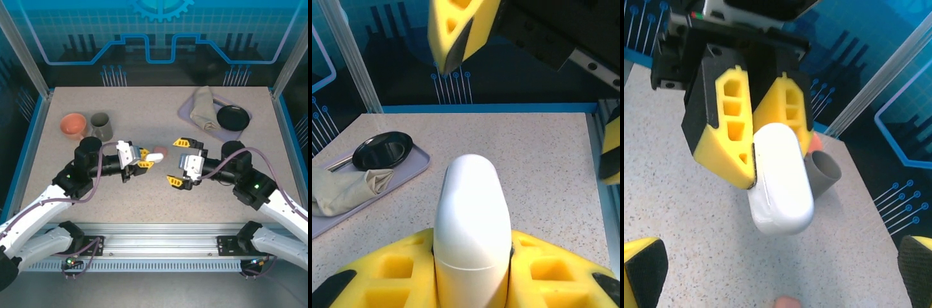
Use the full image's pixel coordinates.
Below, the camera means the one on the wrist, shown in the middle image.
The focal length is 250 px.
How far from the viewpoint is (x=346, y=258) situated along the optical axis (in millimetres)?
417

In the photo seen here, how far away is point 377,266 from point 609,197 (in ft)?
1.52

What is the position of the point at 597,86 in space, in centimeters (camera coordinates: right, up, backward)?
(35.2, 18.0, -65.9)

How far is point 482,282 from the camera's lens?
0.198ft

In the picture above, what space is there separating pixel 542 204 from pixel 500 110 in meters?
0.37

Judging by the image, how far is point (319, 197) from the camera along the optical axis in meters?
0.49

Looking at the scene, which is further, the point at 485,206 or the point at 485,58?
the point at 485,58

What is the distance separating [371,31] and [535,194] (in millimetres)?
658

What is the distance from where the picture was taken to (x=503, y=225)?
0.211 ft

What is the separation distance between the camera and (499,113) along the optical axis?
0.71 m

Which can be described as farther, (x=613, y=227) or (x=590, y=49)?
(x=613, y=227)

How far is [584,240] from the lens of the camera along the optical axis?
1.219 feet

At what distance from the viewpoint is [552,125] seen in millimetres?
619

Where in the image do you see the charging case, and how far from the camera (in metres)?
(471, 212), 0.063 metres

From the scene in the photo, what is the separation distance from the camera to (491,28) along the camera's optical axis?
0.496 ft

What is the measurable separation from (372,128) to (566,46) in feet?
2.28

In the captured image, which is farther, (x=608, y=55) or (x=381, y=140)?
(x=381, y=140)

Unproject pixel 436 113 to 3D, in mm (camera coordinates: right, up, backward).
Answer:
(-89, 123, -766)
